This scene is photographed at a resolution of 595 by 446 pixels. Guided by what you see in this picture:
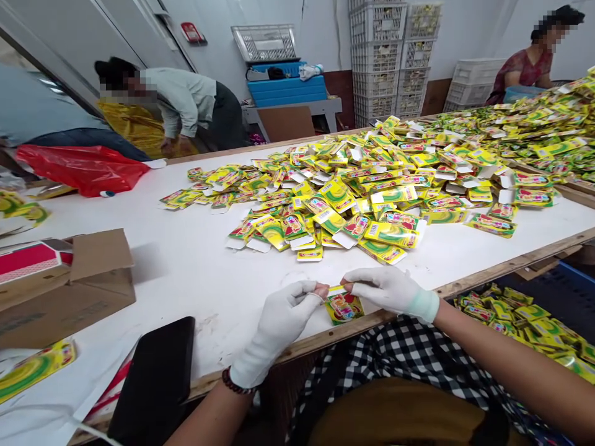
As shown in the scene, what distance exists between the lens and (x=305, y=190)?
58.7cm

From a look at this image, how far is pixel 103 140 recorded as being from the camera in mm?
1275

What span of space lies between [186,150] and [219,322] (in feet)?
7.155

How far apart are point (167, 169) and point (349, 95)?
106.04 inches

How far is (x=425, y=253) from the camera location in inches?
15.12

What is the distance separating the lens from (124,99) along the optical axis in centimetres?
181.4

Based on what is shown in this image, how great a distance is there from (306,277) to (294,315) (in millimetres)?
170

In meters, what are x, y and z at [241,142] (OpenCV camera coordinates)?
(-0.472, -0.982, 2.002)

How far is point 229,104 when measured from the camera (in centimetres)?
176.6

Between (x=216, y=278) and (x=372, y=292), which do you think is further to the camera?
(x=216, y=278)

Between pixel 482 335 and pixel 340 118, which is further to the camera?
pixel 340 118

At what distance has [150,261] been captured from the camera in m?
0.616

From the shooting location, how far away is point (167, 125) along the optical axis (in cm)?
204.0

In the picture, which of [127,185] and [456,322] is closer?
[456,322]

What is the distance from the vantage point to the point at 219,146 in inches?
81.68

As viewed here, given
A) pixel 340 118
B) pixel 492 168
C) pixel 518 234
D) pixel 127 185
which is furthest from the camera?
pixel 340 118

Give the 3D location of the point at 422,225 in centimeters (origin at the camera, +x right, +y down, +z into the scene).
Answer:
(30.8, 0.9, 42.6)

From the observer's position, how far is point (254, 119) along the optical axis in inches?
98.08

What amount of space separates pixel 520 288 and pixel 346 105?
329.2cm

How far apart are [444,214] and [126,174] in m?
1.247

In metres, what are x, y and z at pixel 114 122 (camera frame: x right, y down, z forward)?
(-1.476, -1.127, 2.120)

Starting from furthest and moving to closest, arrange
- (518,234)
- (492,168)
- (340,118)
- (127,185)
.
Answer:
(340,118)
(127,185)
(492,168)
(518,234)

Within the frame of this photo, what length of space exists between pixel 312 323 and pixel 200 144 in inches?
107.96
